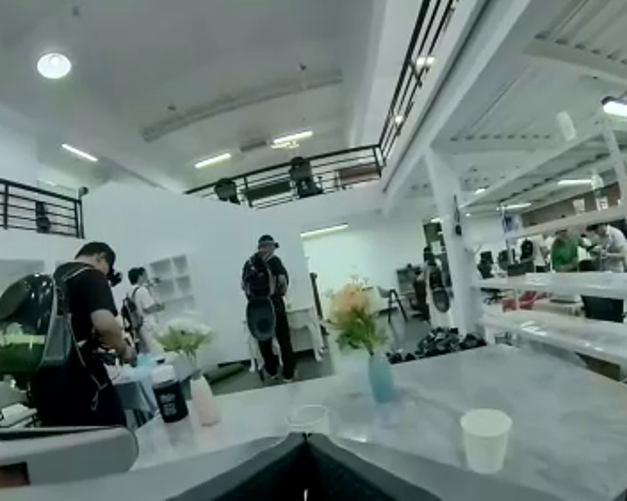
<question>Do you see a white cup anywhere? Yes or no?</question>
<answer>yes</answer>
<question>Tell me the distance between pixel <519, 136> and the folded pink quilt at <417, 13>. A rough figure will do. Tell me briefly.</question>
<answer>I'd need a view that shows the folded pink quilt, and this one doesn't.</answer>
